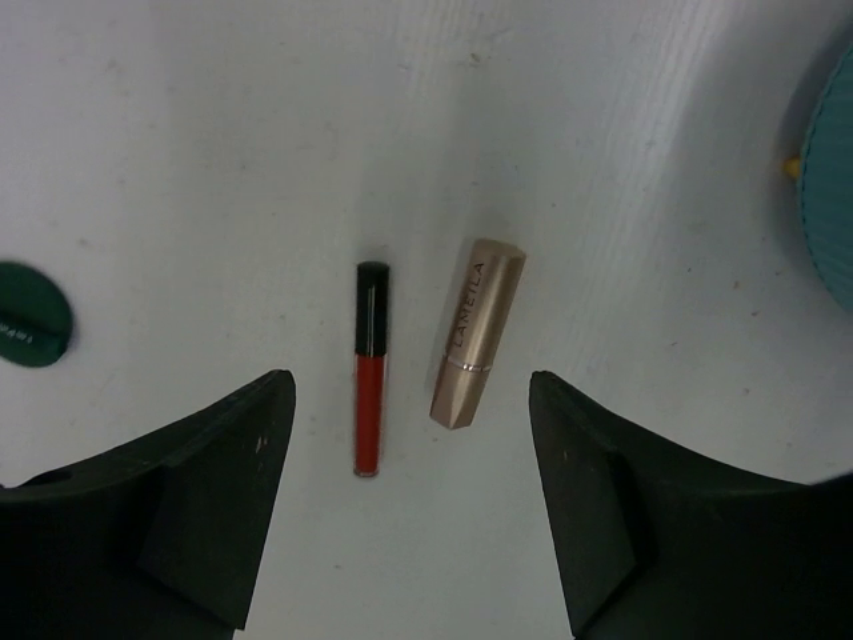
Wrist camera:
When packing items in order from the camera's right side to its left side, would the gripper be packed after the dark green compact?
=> No
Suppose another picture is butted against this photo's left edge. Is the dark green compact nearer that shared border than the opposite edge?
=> Yes
